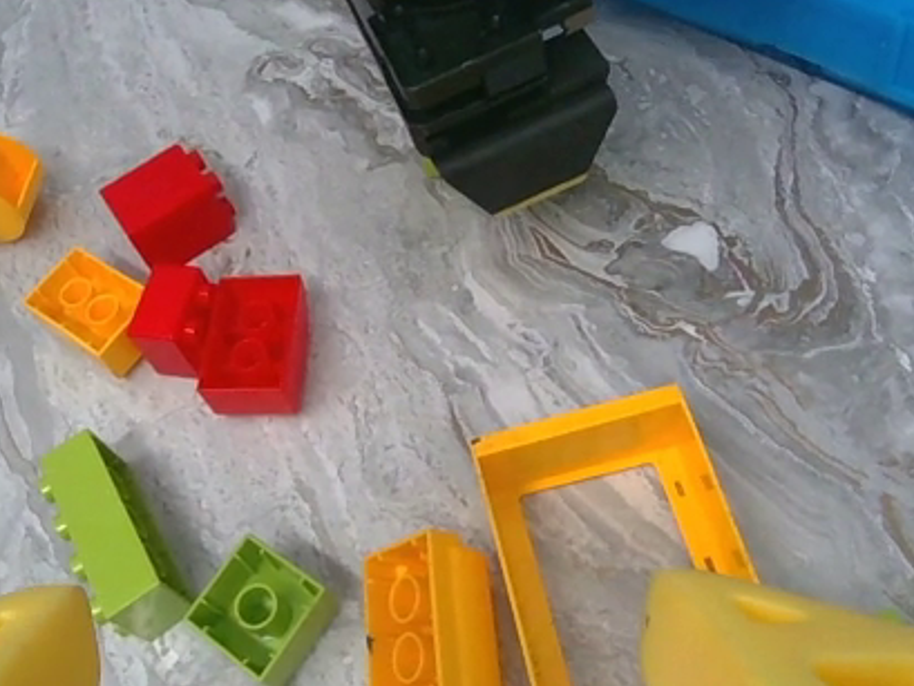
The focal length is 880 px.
Does the red lego at (168, 204) measure more than 1.7 cm in width?
=> Yes
Pretend the robot grabs the orange lego at (432, 644) and brings it to the green brick at (124, 561). Does the gripper carry it left or right in the frame?
=> left
From the camera's view, compared with the red lego at (168, 204), is the orange lego at (432, 644) right or left?
=> right
